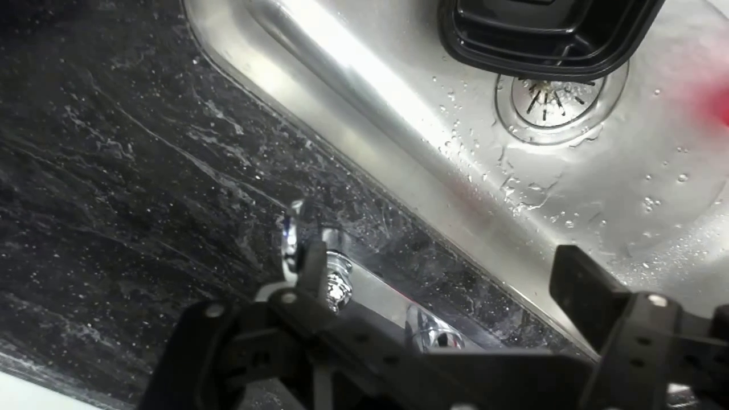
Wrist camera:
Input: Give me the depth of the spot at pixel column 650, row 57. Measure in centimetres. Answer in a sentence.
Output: The z-distance from the camera to the spot at pixel column 650, row 57 is 35 centimetres.
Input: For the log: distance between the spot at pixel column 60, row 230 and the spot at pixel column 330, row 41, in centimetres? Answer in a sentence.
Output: Taking depth into account, the spot at pixel column 60, row 230 and the spot at pixel column 330, row 41 are 22 centimetres apart.
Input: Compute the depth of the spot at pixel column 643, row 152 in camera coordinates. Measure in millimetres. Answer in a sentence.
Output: The spot at pixel column 643, row 152 sits 400 millimetres from the camera.
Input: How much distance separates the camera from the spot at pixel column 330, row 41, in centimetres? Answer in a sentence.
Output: From the viewpoint of this photo, the spot at pixel column 330, row 41 is 32 centimetres away.
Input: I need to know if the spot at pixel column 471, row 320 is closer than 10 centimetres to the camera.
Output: No.
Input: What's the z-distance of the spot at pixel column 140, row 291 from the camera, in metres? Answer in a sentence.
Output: The spot at pixel column 140, row 291 lies at roughly 0.24 metres from the camera.
